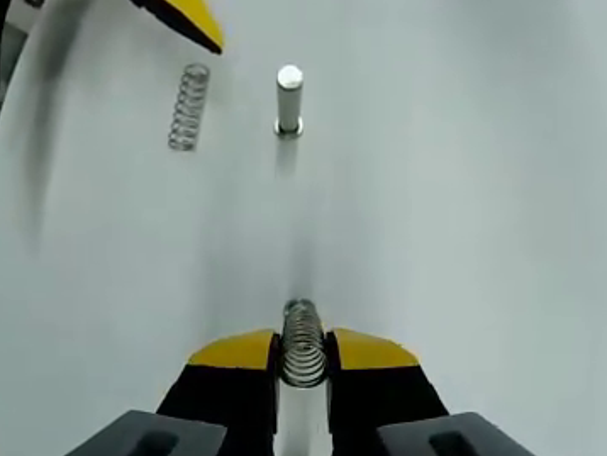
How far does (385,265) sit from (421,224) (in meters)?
0.031

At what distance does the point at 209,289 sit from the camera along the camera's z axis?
0.609 ft

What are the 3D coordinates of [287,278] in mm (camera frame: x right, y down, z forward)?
(-8, 27, 189)

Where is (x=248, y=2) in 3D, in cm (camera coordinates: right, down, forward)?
(-3.8, -15.4, 20.9)

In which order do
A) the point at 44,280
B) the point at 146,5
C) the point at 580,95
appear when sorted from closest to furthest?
the point at 146,5 → the point at 44,280 → the point at 580,95

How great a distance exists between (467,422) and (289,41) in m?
0.221

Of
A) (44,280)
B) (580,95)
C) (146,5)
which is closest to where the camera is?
(146,5)

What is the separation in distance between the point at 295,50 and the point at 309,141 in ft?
0.209

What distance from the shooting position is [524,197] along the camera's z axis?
0.203 meters

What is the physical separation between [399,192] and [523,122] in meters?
0.113

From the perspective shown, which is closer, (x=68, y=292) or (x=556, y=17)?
(x=68, y=292)

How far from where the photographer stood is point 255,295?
0.612 feet

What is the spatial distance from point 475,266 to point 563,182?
10.0cm

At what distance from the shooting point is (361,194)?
197mm

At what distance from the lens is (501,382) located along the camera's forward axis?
18.7 centimetres

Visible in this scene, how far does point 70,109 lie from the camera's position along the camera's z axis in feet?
0.633

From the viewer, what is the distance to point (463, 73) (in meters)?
0.211

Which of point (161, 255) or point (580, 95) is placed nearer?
point (161, 255)

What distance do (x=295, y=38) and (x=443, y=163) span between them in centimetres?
12.3

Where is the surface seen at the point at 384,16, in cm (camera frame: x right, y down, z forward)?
(5.8, -14.6, 21.4)

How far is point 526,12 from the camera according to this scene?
0.741ft

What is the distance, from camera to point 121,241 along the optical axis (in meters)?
0.186

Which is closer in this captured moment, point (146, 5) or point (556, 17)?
point (146, 5)
